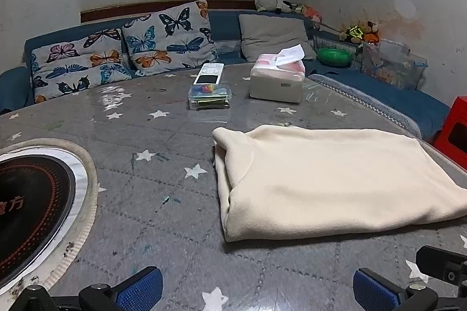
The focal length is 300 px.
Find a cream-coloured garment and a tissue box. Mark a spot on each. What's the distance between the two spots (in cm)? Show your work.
Cream-coloured garment: pixel (286, 182), depth ≈ 25.5 cm
Tissue box: pixel (271, 82), depth ≈ 46.0 cm
Difference in the image plane ≈ 17.6 cm
Depth difference = 46.0 - 25.5 = 20.5 cm
Total distance = sqrt(difference in the image plane^2 + depth difference^2) = sqrt(17.6^2 + 20.5^2) = 27.0 cm
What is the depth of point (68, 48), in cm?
138.7
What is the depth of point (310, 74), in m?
1.798
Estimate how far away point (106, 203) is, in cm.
25.5
